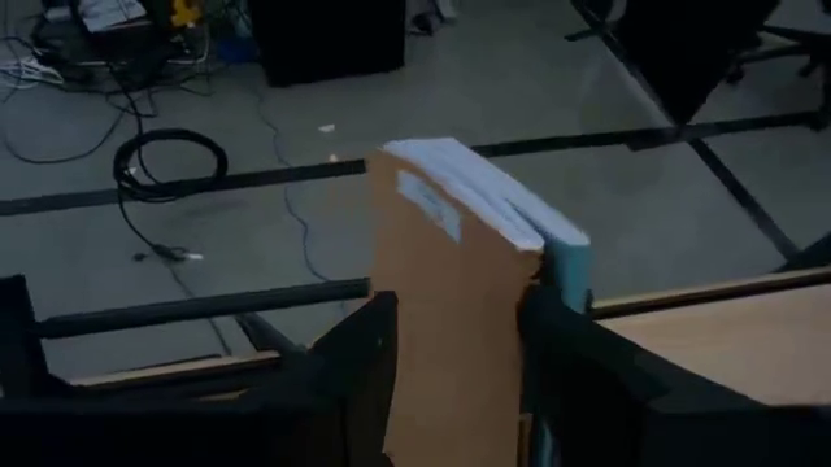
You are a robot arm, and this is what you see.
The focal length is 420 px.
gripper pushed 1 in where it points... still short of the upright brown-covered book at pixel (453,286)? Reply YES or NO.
NO.
